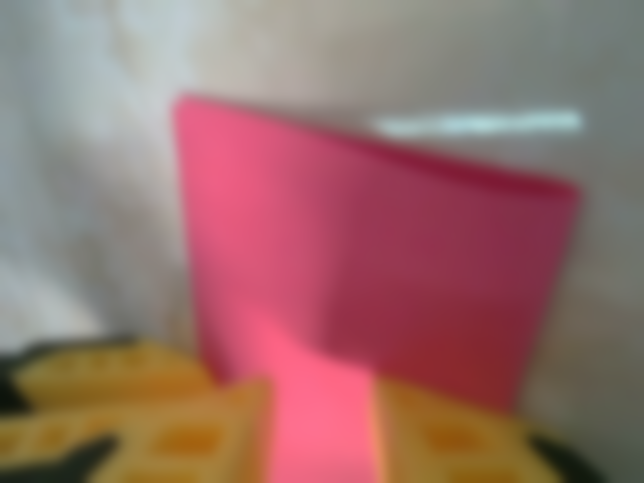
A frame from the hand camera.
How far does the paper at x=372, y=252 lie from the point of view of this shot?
0.078 m

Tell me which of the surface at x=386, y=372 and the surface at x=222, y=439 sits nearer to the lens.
the surface at x=222, y=439

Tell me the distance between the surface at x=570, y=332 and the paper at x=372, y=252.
0.035 m

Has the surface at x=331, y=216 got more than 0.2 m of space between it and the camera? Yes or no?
no

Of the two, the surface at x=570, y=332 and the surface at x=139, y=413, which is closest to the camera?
the surface at x=570, y=332

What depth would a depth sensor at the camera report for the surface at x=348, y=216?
0.079 m

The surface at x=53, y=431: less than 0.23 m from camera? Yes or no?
yes

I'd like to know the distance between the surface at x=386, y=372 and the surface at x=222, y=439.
0.037 m

